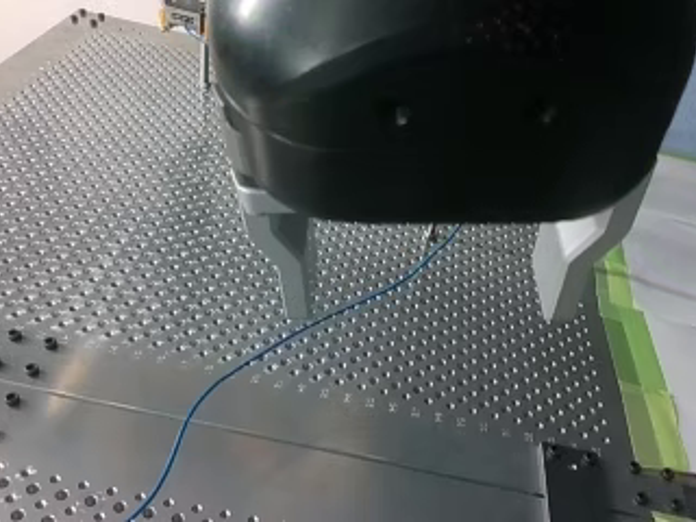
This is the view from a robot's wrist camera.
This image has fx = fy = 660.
**Question:** Find the real distance, not the image one, between pixel <168, 362> and pixel <201, 240>.
**Answer:** 16.8cm

**Question:** i need the depth for pixel <157, 114>
**Answer:** 87.4cm

**Question:** In three-dimensional space, how far apart are pixel <692, 207> and pixel <194, 153>?
**Answer:** 69.4cm

**Question:** Relative to pixel <201, 240>, how far back does pixel <7, 35> sit?
**Answer:** 80.9cm

**Question:** Could you work out the distance between pixel <7, 35> and pixel <75, 375>?
**Answer:** 124.2cm

**Question:** Pixel <194, 153> is how far from the camera?
**Answer:** 81.5cm

**Question:** Could you estimate how far pixel <75, 375> is from the camera?
**Answer:** 53.5cm

**Question:** depth from camera for pixel <692, 207>
**Answer:** 93.7cm

